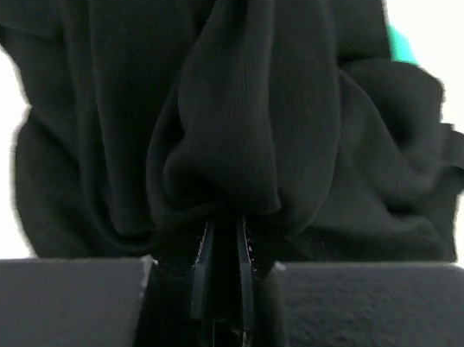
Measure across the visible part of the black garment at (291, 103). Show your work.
Real span ≈ 17.8 cm
Edges: (29, 103), (441, 103)
Span in pixels = 441 − 29 = 412 px
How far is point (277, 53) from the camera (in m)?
0.105
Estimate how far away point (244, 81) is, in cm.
9.6
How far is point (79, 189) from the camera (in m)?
0.139
